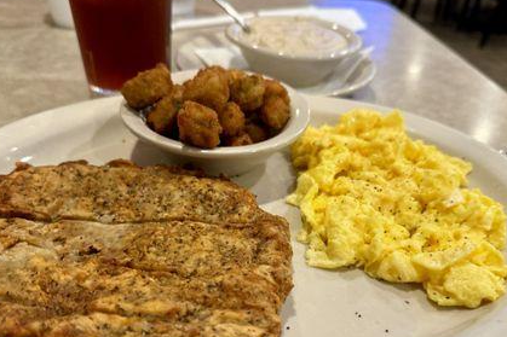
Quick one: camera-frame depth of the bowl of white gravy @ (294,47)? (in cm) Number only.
59.2
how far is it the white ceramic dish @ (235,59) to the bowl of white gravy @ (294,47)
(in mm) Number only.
55
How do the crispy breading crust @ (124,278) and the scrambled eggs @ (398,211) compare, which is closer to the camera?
crispy breading crust
